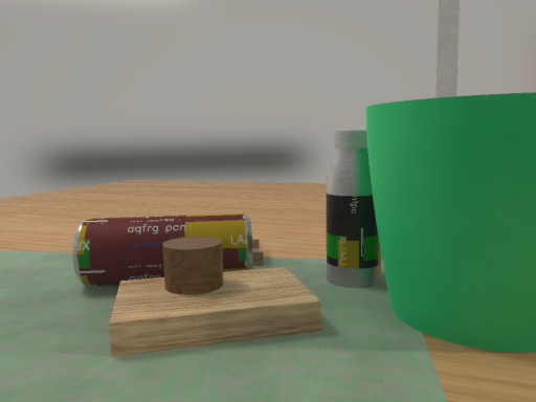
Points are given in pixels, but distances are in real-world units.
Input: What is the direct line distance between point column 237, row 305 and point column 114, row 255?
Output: Around 12.5 cm.
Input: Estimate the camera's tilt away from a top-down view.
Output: Around 82°.
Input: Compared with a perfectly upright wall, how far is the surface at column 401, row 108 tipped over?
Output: Around 3°.
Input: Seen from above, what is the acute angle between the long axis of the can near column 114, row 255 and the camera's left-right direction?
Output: Around 5°.
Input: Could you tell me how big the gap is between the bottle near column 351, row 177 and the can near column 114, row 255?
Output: Around 5.9 cm.
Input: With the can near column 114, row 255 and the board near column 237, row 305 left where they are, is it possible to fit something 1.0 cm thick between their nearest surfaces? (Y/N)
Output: Y.
